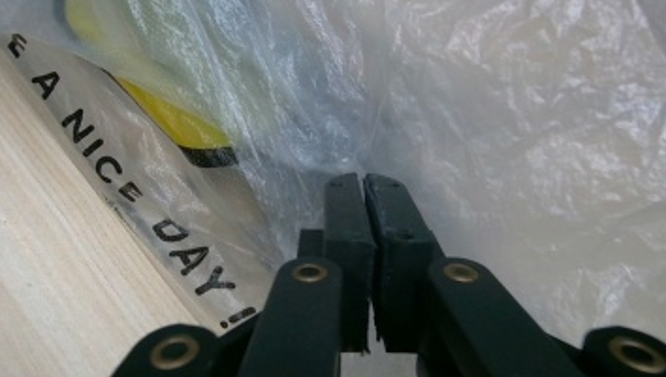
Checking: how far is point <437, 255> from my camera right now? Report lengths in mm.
80mm
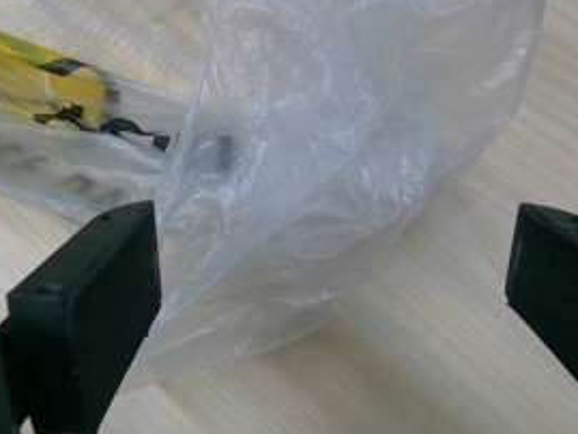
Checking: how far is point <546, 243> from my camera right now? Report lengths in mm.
85mm
